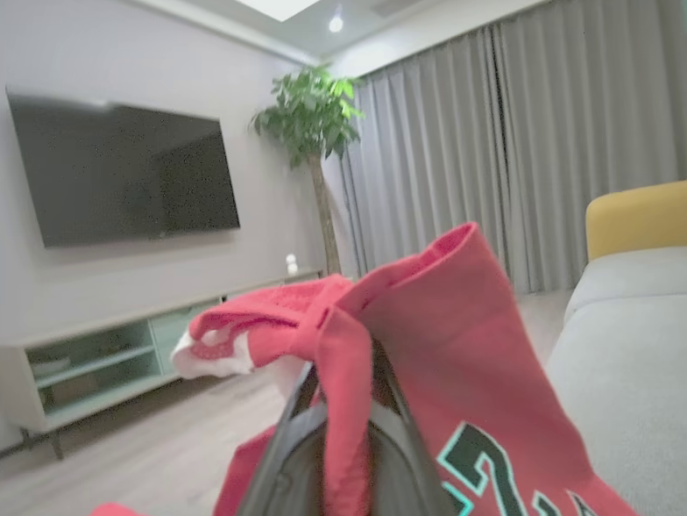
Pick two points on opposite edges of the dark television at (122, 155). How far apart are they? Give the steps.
Real size ≈ 70.1 cm
Edge pixels: (118, 105), (130, 237)
Size in pixels = √((130 − 118)² + (237 − 105)²) = 133 px
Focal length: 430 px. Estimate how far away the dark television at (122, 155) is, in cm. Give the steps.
Depth = focal length × real size ÷ size in pixels = 430 × 70.1 ÷ 133 = 226.6 cm
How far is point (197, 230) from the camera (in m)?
2.643
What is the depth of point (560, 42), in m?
2.962
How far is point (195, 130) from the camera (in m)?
2.657
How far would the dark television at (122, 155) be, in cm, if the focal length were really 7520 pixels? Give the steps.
Depth = focal length × real size ÷ size in pixels = 7520 × 70.1 ÷ 133 = 3963.5 cm
